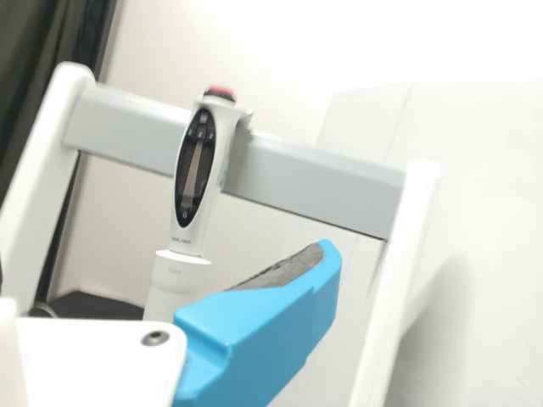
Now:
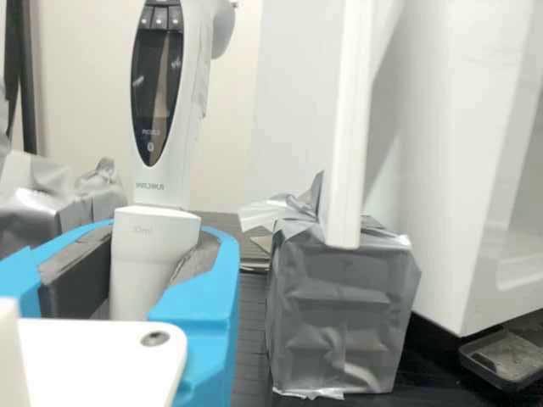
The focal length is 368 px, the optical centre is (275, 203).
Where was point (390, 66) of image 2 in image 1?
[408, 353]
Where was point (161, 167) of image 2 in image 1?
moved
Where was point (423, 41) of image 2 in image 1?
[444, 356]
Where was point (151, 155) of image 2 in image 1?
moved
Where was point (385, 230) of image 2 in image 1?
out of view
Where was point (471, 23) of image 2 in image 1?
[491, 380]
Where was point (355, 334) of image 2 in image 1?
out of view
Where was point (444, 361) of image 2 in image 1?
out of view
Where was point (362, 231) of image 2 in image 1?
out of view
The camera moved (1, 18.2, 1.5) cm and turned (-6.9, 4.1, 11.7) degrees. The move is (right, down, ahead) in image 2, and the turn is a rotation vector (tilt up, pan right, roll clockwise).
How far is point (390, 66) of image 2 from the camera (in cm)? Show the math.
Match in image 1: (408, 353)
Lens distortion: small
Without the rotation = (408, 353) rotated by (6.9, -4.1, -11.7) degrees = (396, 276)
Parallax in y = 276 - 66 = 210 px
Pixels from centre = 276 - 203 = 73 px
Depth = (focal length * move down - pixels from centre * move ahead) / parallax = (368 * 18.2 - 73 * 1.5) / 210 = (6697.6 - 109.5) / 210 = 6588.1 / 210 = 31.4 cm
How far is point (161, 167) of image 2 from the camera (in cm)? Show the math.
Match in image 1: it moved, so can't triangulate
Depth by eye ~ 11.3 cm
